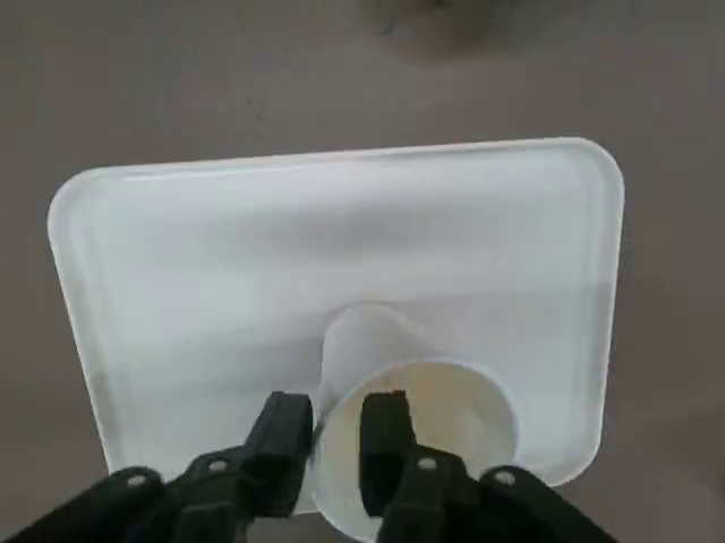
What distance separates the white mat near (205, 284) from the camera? around 244 millimetres
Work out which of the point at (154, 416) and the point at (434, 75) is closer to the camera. the point at (434, 75)
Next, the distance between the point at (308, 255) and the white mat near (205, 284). around 60 millimetres
